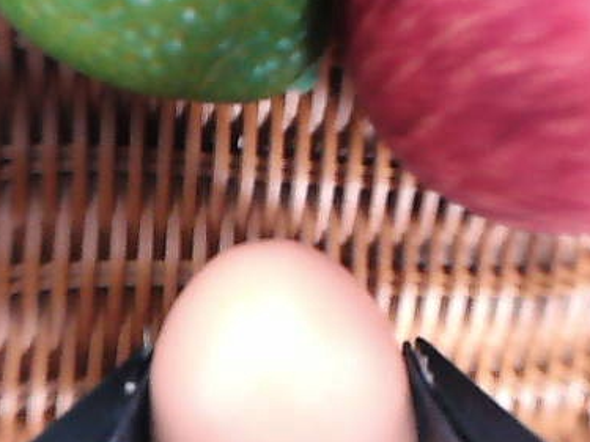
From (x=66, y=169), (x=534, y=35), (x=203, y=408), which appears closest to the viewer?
(x=534, y=35)

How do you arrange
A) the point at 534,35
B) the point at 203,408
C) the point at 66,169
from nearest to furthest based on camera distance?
the point at 534,35, the point at 203,408, the point at 66,169

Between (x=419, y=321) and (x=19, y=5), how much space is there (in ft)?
0.317

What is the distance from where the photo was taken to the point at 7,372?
136 mm

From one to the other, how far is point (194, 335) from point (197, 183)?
4.1cm

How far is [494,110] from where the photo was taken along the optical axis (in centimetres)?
8.0

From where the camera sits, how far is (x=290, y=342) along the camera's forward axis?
10.0 cm

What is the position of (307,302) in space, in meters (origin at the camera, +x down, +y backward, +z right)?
(0.012, -0.104, 0.002)

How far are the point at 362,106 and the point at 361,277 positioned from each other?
4.4cm

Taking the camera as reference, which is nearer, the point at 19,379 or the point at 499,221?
the point at 499,221

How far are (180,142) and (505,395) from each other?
0.281 feet

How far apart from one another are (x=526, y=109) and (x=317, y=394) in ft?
0.156

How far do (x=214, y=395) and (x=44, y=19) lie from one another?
0.054m

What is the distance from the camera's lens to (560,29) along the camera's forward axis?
0.234 ft

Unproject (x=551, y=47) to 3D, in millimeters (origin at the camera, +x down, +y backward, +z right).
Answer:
(-18, -72, 26)

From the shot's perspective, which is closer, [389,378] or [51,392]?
[389,378]

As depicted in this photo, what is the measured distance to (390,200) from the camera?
143mm

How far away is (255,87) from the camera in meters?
0.105

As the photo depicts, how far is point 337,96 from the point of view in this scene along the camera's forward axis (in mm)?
136

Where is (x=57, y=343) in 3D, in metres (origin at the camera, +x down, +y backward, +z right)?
(0.023, -0.137, -0.045)

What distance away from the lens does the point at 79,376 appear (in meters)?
0.140

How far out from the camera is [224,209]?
138 mm

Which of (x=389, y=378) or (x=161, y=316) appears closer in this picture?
(x=389, y=378)
